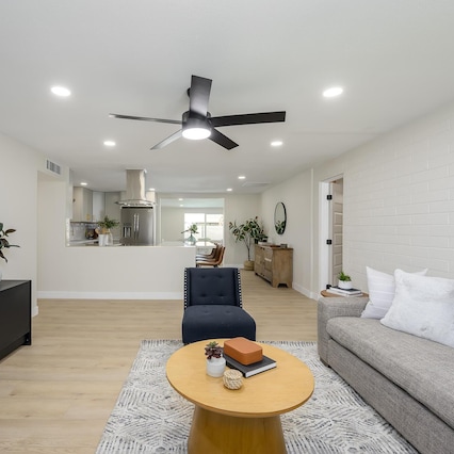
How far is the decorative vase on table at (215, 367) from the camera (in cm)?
163.1
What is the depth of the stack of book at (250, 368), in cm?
170.1
